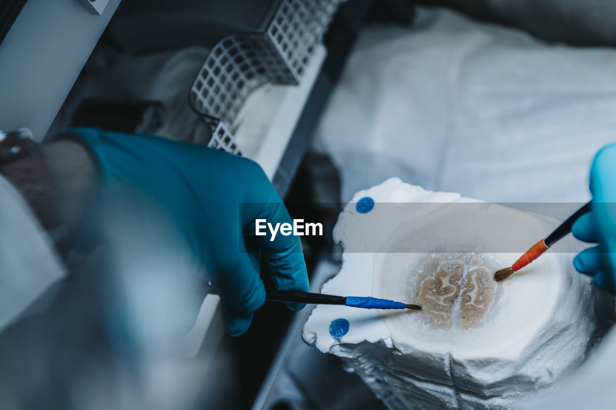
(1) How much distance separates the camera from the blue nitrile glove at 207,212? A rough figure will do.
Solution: 33 centimetres
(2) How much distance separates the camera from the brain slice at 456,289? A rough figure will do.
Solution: 33 centimetres
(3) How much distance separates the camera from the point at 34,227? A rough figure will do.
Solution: 28 centimetres
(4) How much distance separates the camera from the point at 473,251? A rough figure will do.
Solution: 34 centimetres
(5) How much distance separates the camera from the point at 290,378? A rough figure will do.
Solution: 49 centimetres
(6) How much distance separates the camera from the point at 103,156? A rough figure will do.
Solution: 30 centimetres
